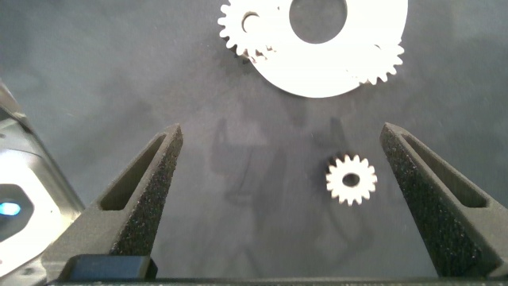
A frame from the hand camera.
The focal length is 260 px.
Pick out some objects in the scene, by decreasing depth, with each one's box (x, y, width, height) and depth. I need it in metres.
1. white plastic gear: [217, 0, 61, 63], 0.219 m
2. white plastic gear: [326, 155, 51, 51], 0.215 m
3. white plastic gear: [348, 44, 56, 41], 0.203 m

